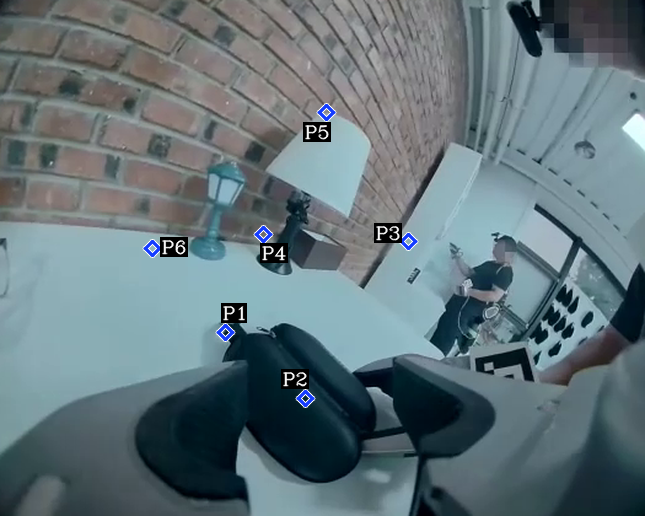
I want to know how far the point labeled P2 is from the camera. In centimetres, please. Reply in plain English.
Seen from the camera, the point labeled P2 lies at a depth of 13.4 cm.

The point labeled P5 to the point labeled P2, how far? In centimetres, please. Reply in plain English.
The estimated distance from the point labeled P2 to the point labeled P5 is 61.4 cm.

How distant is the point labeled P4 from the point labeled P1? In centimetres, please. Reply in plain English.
A straight line from the point labeled P1 to the point labeled P4 would be 39.3 cm long.

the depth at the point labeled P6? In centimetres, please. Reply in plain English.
The estimated depth of the point labeled P6 from the camera is 26.3 cm.

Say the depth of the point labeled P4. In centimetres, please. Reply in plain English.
The point labeled P4 appears at a camera distance of 54.0 cm.

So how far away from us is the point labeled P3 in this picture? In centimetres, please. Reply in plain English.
Relative to the camera, the point labeled P3 sits at a depth of 136.4 cm.

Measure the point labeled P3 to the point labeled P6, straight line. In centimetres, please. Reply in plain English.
distance from the point labeled P3 to the point labeled P6 is roughly 147.0 cm

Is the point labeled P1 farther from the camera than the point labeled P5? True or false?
false

